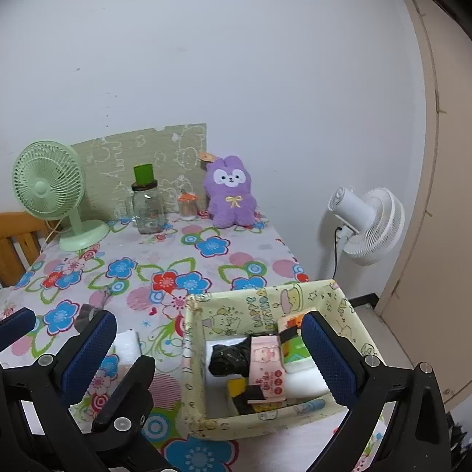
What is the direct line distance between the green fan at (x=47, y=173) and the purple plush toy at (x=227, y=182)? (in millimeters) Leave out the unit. 470
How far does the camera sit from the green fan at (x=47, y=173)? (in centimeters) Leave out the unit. 40.1
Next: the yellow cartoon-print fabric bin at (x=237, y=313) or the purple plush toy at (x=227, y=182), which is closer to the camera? yellow cartoon-print fabric bin
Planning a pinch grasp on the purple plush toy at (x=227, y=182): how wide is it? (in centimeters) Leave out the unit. 11.8
